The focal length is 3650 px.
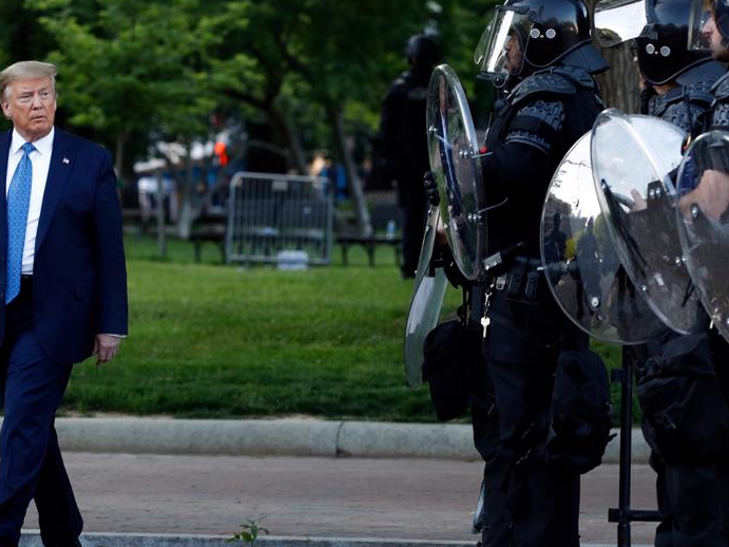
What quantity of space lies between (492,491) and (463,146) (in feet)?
4.12

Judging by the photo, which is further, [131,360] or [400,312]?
[400,312]

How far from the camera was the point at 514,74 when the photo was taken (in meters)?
11.6

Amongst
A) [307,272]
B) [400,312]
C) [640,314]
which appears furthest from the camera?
[307,272]

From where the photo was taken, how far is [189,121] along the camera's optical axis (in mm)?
57402

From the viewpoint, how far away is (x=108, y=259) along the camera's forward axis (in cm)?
1312

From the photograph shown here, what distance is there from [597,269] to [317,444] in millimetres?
8790

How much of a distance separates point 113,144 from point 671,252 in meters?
60.0

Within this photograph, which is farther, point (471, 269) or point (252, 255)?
point (252, 255)

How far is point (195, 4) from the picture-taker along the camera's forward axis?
5724 centimetres

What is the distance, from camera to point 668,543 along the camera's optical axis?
11394 millimetres

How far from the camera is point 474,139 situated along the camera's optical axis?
1117 centimetres

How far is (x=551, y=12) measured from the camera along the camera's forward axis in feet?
37.5

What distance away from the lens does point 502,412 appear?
1147cm

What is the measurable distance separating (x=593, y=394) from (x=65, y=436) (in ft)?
29.4

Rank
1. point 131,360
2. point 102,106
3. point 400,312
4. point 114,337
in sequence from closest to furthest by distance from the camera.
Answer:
point 114,337 < point 131,360 < point 400,312 < point 102,106

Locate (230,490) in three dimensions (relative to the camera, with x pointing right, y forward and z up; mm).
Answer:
(-620, 16945, -1004)

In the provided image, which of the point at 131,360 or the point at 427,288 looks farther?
the point at 131,360

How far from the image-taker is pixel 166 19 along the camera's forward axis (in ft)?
184

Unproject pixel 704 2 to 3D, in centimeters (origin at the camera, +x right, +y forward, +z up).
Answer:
(98, 1055, 78)

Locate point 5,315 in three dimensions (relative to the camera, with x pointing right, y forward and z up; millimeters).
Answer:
(-1248, 12752, -145)

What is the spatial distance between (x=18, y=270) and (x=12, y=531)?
0.94 metres

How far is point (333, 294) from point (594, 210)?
22328mm
